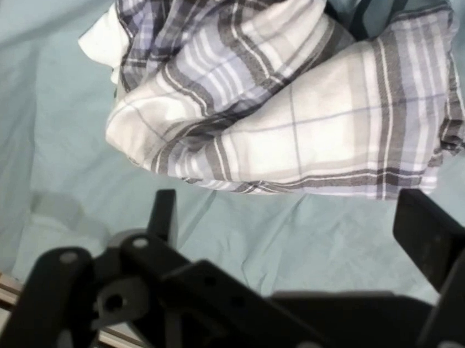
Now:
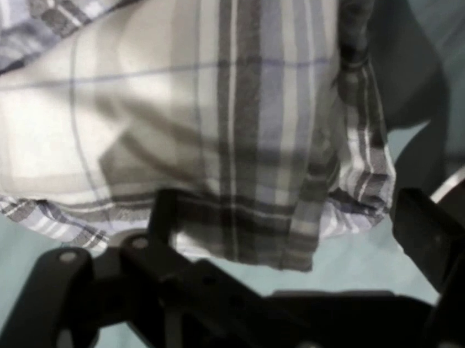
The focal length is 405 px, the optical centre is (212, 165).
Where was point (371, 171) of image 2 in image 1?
[451, 119]
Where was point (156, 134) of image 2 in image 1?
[342, 144]
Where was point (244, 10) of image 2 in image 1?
[391, 70]
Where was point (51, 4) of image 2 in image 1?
[267, 77]
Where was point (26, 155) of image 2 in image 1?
[260, 162]
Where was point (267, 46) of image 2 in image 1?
[407, 90]
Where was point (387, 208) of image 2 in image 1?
[463, 143]
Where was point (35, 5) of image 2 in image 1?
[258, 79]
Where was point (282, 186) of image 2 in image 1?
[417, 162]
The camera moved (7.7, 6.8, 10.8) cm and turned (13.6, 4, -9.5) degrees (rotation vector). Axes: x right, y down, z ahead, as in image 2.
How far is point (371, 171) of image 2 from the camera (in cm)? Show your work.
In image 1: (451, 119)
Lens distortion: small
Without the rotation = (451, 119) rotated by (-13.6, -4, 9.5) degrees = (413, 252)
Parallax in y = 252 - 171 = 81 px
Pixels from centre = 252 - 165 = 87 px
Depth = (focal length * move down - pixels from centre * move ahead) / parallax = (405 * 6.8 - 87 * 10.8) / 81 = (2754 - 939.6) / 81 = 1814.4 / 81 = 22.4 cm
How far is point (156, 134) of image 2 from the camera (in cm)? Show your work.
In image 1: (342, 144)
Lens distortion: small
Without the rotation = (342, 144) rotated by (-13.6, -4, 9.5) degrees = (308, 260)
Parallax in x = 308 - 156 = 152 px
Pixels from centre = 308 - 212 = 96 px
Depth = (focal length * move right - pixels from centre * move ahead) / parallax = (405 * 7.7 - 96 * 10.8) / 152 = (3118.5 - 1036.8) / 152 = 2081.7 / 152 = 13.7 cm
